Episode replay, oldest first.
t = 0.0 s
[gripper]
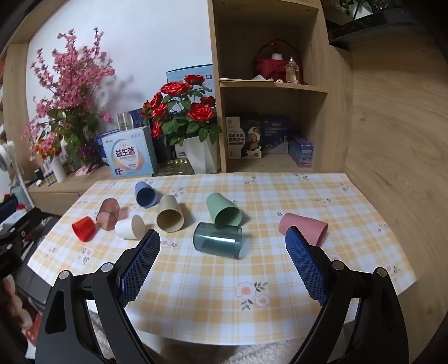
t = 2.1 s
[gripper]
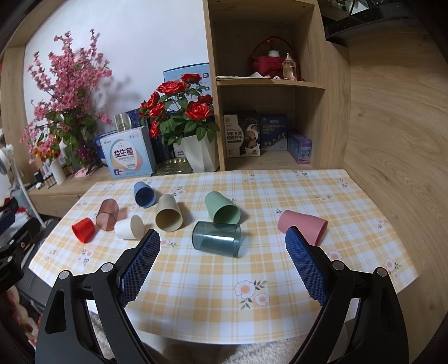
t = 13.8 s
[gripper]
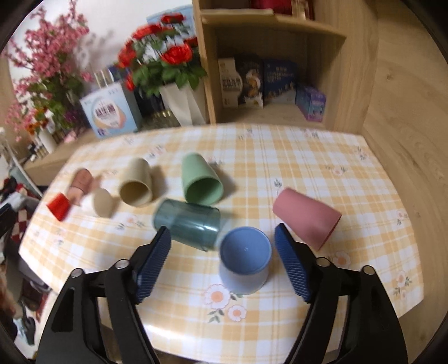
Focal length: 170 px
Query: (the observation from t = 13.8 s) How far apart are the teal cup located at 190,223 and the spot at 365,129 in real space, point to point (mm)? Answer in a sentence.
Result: The teal cup located at 190,223 and the spot at 365,129 sit about 629mm from each other.
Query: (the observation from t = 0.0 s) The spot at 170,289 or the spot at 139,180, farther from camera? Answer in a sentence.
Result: Between the spot at 170,289 and the spot at 139,180, the one lying at greater depth is the spot at 139,180.
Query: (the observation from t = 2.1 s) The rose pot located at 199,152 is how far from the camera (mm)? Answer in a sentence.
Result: The rose pot located at 199,152 has a depth from the camera of 663mm.
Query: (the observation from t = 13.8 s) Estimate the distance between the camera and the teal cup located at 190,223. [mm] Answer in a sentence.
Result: Relative to the camera, the teal cup located at 190,223 sits at a depth of 232mm.
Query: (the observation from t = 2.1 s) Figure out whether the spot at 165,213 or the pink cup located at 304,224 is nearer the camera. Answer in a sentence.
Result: Out of the pink cup located at 304,224 and the spot at 165,213, closest to the camera is the pink cup located at 304,224.
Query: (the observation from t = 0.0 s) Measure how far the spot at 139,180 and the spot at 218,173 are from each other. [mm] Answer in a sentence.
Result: The distance from the spot at 139,180 to the spot at 218,173 is 347mm.
